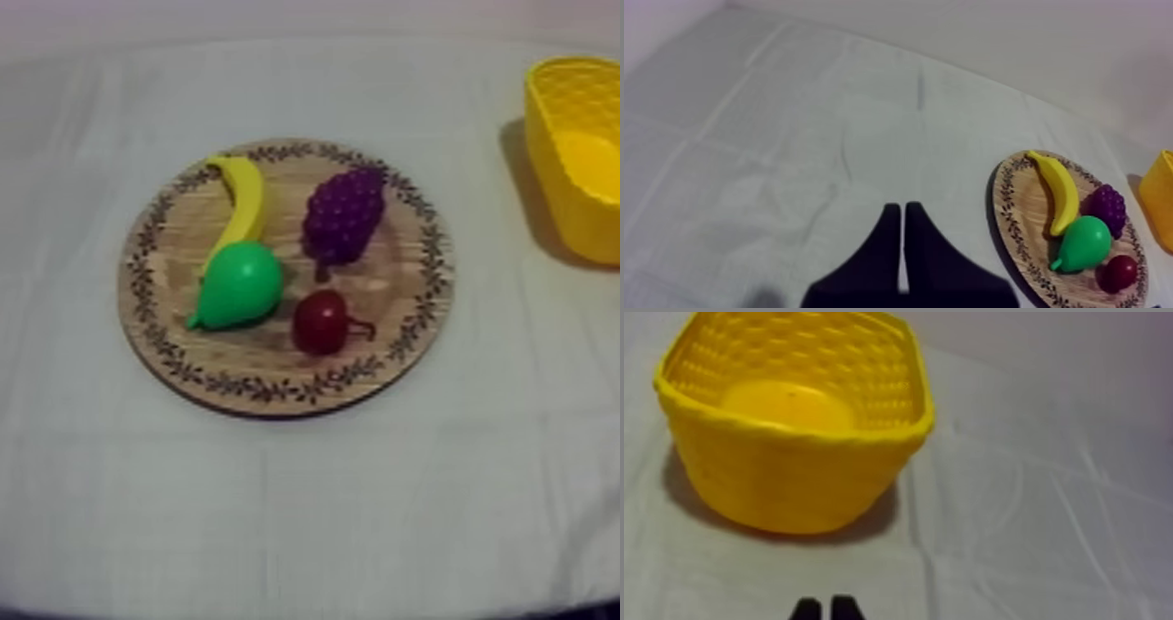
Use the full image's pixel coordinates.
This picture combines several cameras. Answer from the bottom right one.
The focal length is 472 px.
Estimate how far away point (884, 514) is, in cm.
37.6
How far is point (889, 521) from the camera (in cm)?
37.2
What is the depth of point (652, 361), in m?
0.44
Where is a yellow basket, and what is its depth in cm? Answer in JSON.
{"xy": [786, 479], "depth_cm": 28.1}
